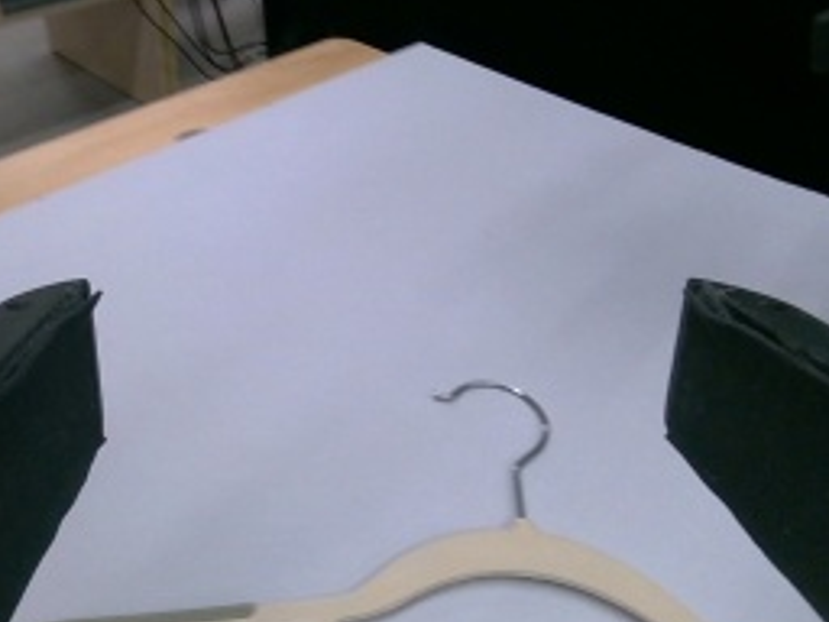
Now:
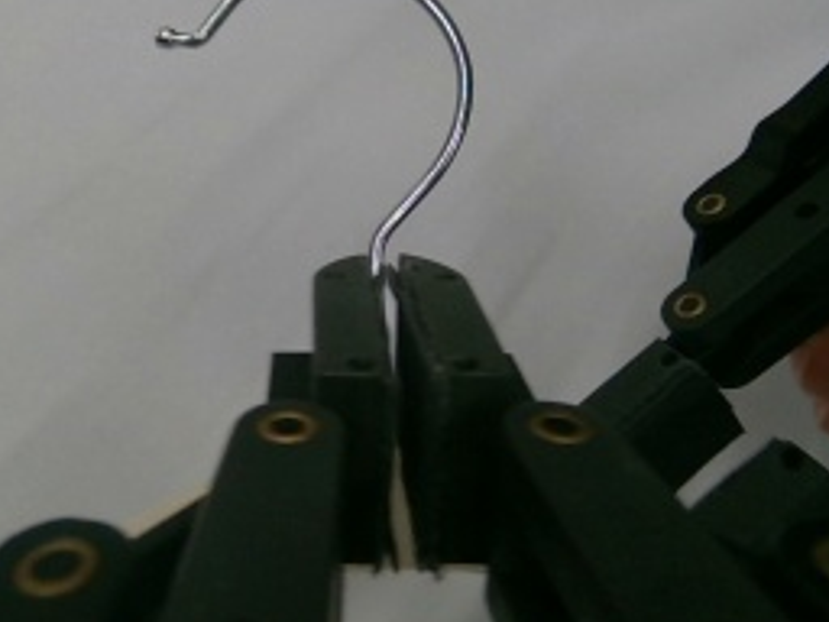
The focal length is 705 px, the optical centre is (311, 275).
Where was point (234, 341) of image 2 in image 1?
[438, 459]
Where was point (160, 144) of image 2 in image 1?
[385, 342]
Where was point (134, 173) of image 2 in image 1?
[371, 357]
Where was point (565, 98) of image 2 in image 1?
[635, 340]
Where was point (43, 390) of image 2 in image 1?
[329, 472]
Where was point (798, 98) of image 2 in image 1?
moved
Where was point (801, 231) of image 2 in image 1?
moved
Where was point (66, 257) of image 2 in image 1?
[335, 401]
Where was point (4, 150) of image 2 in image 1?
[293, 336]
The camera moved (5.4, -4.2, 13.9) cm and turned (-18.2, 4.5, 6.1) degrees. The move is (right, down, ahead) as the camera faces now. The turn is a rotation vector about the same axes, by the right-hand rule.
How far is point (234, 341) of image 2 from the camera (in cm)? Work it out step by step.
In image 1: (438, 459)
Lens distortion: small
With the camera's turn undone = (438, 459) rotated by (18.2, -4.5, -6.1) degrees = (385, 220)
Parallax in x = 385 - 234 = 151 px
Pixels from centre = 385 - 311 = 74 px
Depth = (focal length * move right - pixels from centre * move ahead) / parallax = (705 * 5.4 - 74 * 13.9) / 151 = (3807 - 1028.6) / 151 = 2778.4 / 151 = 18.4 cm
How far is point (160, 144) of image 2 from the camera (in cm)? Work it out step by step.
In image 1: (385, 342)
Lens distortion: small
With the camera's turn undone = (385, 342) rotated by (18.2, -4.5, -6.1) degrees = (325, 110)
Parallax in x = 325 - 160 = 165 px
Pixels from centre = 325 - 311 = 14 px
Depth = (focal length * move right - pixels from centre * move ahead) / parallax = (705 * 5.4 - 14 * 13.9) / 165 = (3807 - 194.6) / 165 = 3612.4 / 165 = 21.9 cm
